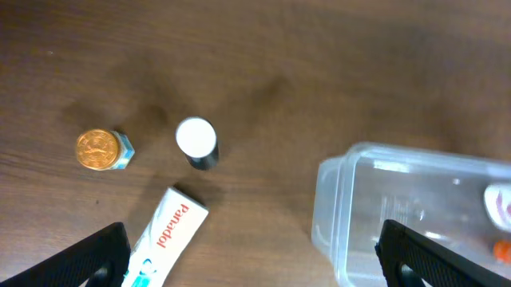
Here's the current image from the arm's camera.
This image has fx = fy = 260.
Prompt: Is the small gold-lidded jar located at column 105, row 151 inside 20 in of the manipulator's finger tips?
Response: Yes.

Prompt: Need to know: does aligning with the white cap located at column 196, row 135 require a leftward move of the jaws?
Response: Yes.

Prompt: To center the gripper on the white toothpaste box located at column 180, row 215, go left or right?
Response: Left.

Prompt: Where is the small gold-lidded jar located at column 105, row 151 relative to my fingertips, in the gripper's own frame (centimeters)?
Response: Left by 14.5 cm, down by 4.4 cm and forward by 14.8 cm.

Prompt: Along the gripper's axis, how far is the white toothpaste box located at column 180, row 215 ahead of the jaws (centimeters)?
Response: 14.0 cm.

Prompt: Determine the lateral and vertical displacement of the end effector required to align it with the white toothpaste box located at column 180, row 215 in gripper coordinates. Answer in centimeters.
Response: Left by 8.0 cm and down by 11.5 cm.

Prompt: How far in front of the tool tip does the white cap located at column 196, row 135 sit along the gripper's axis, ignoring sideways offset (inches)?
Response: 4.5 in.

